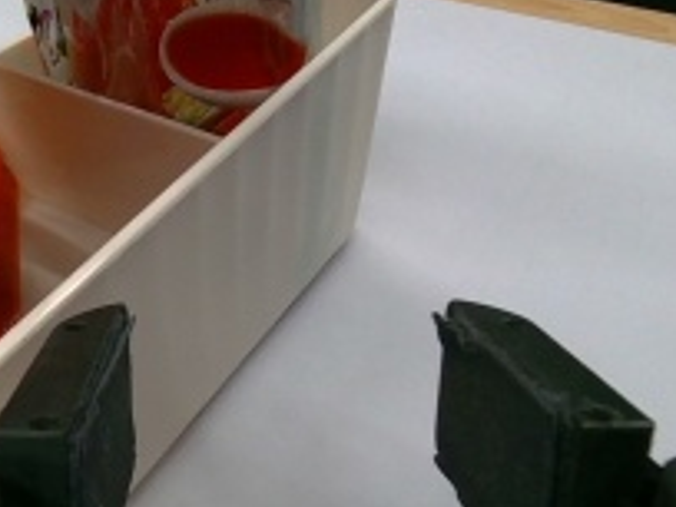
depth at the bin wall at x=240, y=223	0.165 meters.
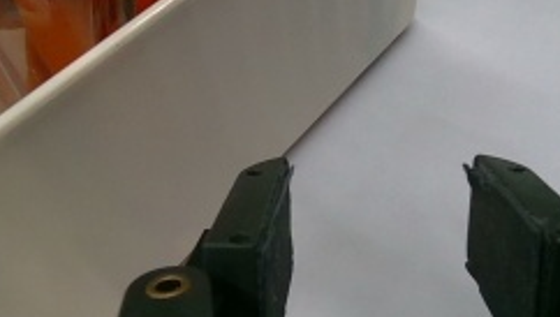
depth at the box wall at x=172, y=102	0.127 meters.
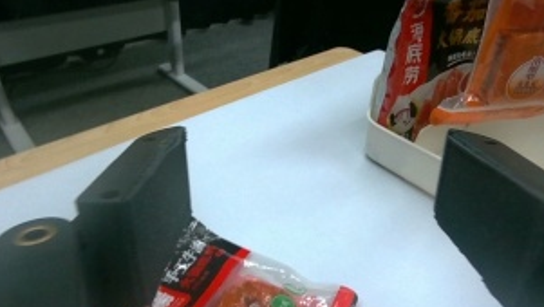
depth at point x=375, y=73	0.629 meters.
